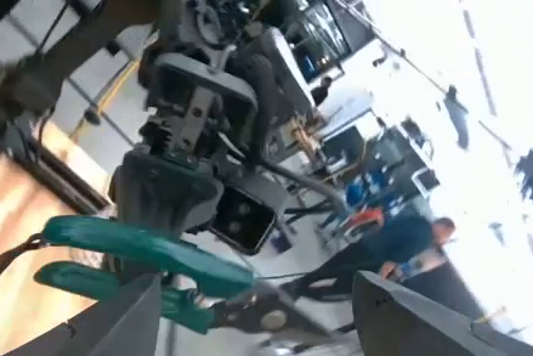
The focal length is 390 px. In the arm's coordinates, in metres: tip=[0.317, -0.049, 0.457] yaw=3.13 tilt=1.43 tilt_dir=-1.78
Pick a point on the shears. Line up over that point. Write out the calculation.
Shears: at (152, 258)
Going straight down, the gripper lands: below the image
Error right in the image ≈ 0.004 m
Error up in the image ≈ 0.057 m
Image right, in the arm's axes = (cos(yaw), sin(yaw)) = (cos(3.13), sin(3.13)) = (-1.000, 0.012)
Image up, in the arm's axes = (-sin(yaw), cos(yaw)) = (-0.012, -1.000)
Move = error right · image right + error up · image up = 0.004 · (-1.000, 0.012) + 0.057 · (-0.012, -1.000) = (-0.005, -0.057) m
Target = tip + move = (0.317, -0.049) + (-0.005, -0.057) = (0.312, -0.106) m
Length of the move = √((-0.005)² + (-0.057)²) = 0.057 m
Already lined up (within 0.02 m)? 0.057 ≥ 0.02, so no
